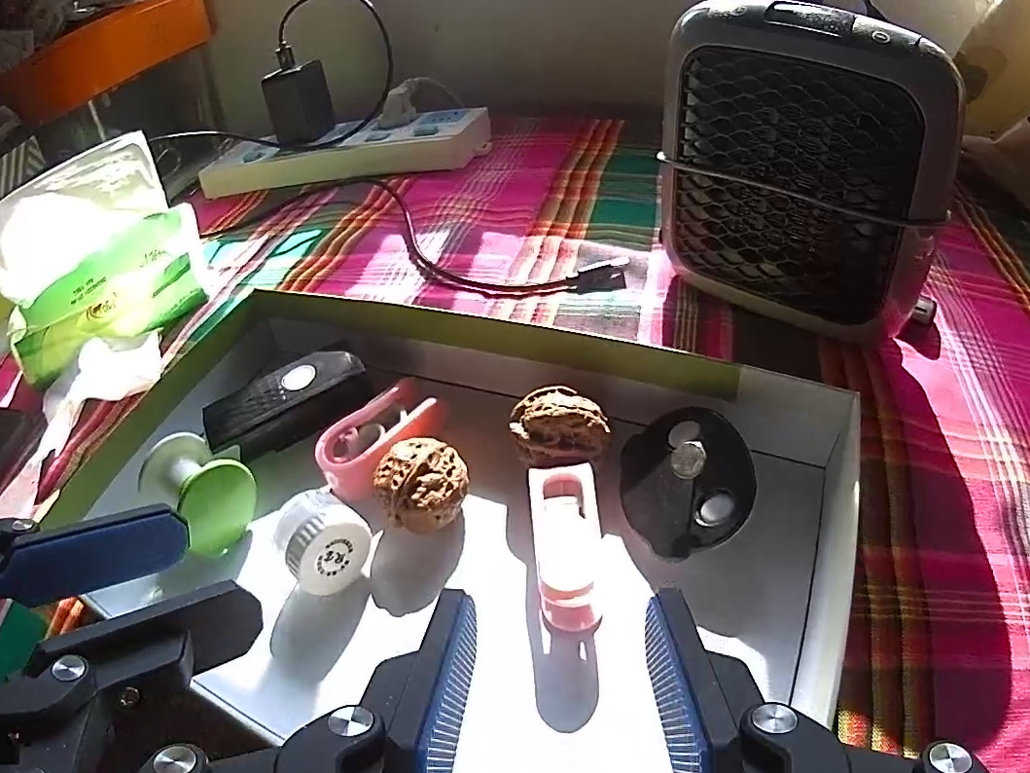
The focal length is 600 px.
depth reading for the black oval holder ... 0.165 m
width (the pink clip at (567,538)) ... 0.016 m
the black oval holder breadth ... 0.041 m
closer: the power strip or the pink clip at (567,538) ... the pink clip
